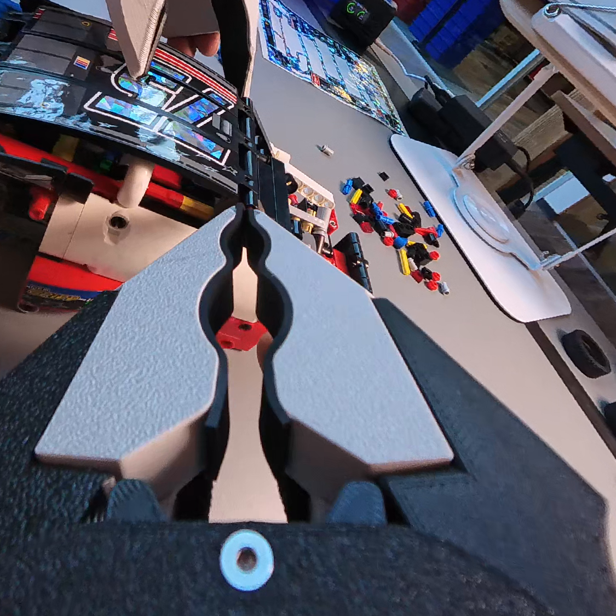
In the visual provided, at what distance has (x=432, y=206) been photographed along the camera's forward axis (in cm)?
42.8

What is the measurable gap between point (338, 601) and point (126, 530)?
0.97 inches

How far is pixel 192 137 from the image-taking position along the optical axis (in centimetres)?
14.2

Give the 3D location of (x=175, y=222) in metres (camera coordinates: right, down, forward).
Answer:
(-0.048, -0.031, 0.146)

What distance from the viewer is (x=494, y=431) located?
76 mm

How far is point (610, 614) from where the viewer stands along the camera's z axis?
5.9 cm

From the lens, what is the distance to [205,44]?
20.9 centimetres

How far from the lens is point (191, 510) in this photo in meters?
0.156

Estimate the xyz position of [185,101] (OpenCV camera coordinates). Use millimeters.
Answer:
(-46, -78, 151)

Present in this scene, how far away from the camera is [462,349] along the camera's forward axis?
0.328 metres

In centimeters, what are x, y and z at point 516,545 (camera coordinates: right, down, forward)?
(2.4, 2.8, 6.3)

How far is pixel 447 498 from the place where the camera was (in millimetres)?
66

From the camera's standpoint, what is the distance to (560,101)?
5.128ft
